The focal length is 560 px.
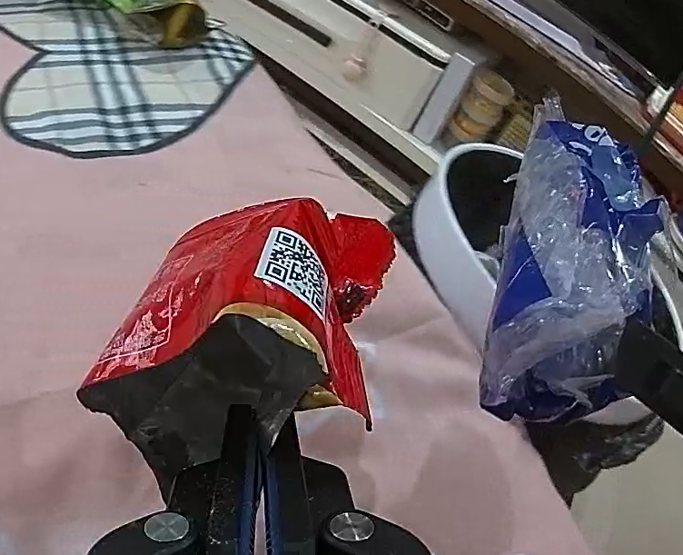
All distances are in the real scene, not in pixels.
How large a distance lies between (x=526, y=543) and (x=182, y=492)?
184mm

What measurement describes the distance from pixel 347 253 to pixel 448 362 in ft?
0.430

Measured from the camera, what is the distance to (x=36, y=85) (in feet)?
0.865

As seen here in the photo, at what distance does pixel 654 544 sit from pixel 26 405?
0.781 meters

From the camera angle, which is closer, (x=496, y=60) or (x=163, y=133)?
(x=163, y=133)

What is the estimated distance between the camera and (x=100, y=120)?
0.267 m

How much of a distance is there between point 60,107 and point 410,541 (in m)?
0.274

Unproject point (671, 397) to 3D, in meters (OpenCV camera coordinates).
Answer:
(0.090, 0.031, 0.130)

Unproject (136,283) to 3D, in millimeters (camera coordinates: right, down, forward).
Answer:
(-82, 3, 214)

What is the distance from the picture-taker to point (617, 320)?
0.139m

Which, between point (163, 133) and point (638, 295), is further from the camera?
point (163, 133)

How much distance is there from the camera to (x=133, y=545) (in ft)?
0.230

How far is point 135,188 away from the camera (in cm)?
24.7

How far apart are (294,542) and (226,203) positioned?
208 mm

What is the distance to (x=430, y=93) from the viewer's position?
111.9 cm

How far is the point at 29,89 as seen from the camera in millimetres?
260

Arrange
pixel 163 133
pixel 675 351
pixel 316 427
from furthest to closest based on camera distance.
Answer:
pixel 163 133 > pixel 316 427 > pixel 675 351

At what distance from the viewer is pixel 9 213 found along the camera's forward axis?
0.677 feet

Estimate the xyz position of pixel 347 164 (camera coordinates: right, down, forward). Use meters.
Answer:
(0.016, -0.246, 1.218)

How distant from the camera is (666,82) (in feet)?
3.319

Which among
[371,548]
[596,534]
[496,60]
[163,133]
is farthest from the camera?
[496,60]

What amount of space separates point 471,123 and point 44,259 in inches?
42.41

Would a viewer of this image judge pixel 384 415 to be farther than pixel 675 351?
Yes
